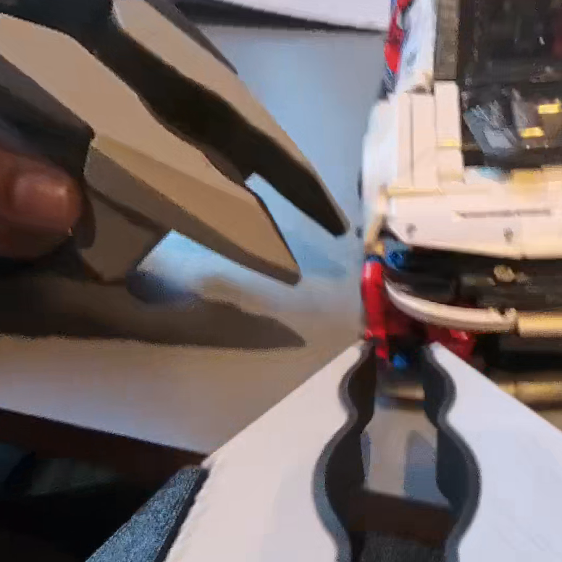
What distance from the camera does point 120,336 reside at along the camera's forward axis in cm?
23.6

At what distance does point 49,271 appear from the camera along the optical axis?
275 millimetres

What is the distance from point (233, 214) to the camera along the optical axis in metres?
0.18

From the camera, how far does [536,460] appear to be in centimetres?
8.5

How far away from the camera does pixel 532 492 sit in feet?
0.26
